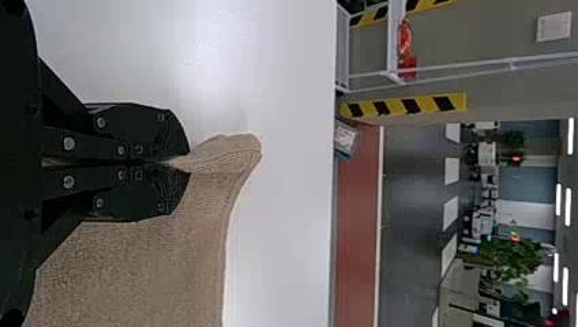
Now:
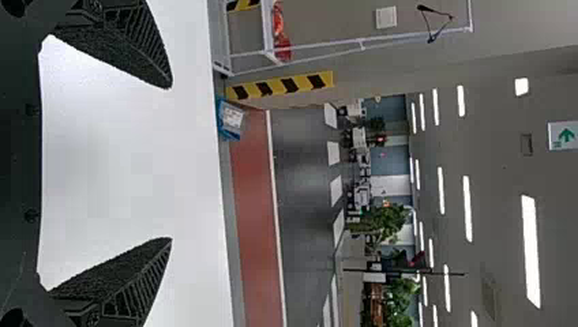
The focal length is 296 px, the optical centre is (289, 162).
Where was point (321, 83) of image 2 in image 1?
[449, 106]
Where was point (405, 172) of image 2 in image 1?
[548, 201]
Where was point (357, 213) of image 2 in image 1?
[474, 241]
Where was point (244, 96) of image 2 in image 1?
[359, 114]
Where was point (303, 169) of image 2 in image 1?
[414, 188]
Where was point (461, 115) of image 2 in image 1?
out of view
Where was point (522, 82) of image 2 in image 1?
out of view
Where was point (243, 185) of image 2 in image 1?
[347, 204]
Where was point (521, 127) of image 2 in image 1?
out of view
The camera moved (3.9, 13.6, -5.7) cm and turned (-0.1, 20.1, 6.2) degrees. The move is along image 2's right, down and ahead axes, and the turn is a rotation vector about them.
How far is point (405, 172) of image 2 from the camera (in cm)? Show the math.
Match in image 1: (548, 201)
Lens distortion: small
Corrected for the turn = (548, 201) rotated by (0.1, -20.1, -6.2) degrees = (405, 175)
Parallax in y = 175 − 172 = 3 px, too small to triangulate
Depth by eye ≈ 1106.6 cm
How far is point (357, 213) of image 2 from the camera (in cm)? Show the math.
Match in image 1: (474, 241)
Lens distortion: small
Corrected for the turn = (474, 241) rotated by (0.1, -20.1, -6.2) degrees = (358, 217)
Parallax in y = 217 − 213 = 4 px, too small to triangulate
Depth by eye ≈ 935.4 cm
